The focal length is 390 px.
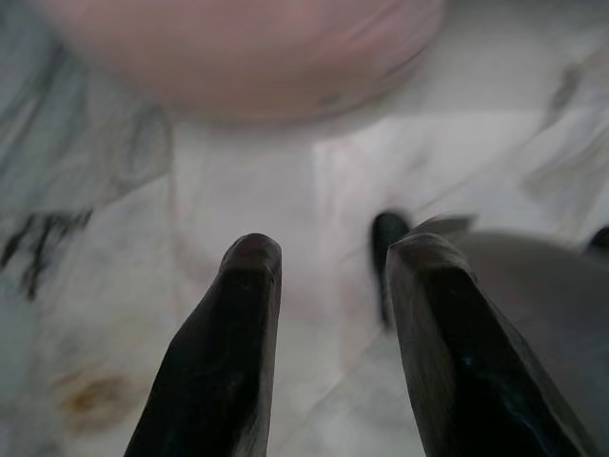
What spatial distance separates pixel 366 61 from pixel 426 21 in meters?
0.072

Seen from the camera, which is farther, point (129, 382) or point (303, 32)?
point (129, 382)

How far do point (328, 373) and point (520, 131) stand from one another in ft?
1.600

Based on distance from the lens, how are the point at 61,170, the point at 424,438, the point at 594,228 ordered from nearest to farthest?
the point at 424,438, the point at 594,228, the point at 61,170

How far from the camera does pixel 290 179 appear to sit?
24.86 inches

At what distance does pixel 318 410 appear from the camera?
64.1cm

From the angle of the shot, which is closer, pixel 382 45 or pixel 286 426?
pixel 382 45

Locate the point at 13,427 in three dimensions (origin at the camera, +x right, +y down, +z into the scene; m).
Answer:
(-0.627, 0.425, 0.817)

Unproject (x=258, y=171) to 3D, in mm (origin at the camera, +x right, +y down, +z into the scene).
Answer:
(-83, -91, 635)

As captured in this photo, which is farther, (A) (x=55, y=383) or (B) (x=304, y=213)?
(A) (x=55, y=383)

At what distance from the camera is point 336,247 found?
2.060 ft

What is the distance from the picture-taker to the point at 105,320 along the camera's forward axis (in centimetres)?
71.3

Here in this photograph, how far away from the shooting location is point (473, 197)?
0.600 metres

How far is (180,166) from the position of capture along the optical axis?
0.649 metres

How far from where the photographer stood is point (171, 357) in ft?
0.199

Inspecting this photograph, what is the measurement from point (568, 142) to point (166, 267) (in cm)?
67.3

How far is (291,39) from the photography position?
36.1 cm

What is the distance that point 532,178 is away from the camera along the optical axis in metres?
0.589

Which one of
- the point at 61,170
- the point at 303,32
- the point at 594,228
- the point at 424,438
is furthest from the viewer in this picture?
the point at 61,170

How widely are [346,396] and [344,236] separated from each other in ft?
0.864

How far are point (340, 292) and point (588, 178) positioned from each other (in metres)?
0.416

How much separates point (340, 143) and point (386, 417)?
45.1cm

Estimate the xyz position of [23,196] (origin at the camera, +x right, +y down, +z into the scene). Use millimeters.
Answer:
(-543, -58, 728)
